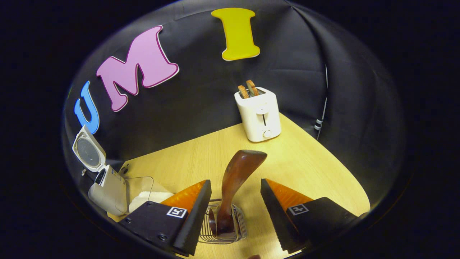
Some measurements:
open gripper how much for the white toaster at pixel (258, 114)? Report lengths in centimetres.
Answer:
12 cm
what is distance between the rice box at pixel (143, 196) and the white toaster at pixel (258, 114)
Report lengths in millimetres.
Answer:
473 mm
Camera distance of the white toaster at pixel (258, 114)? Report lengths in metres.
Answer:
0.32 m
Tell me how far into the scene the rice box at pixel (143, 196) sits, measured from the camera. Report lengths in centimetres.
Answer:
24 cm
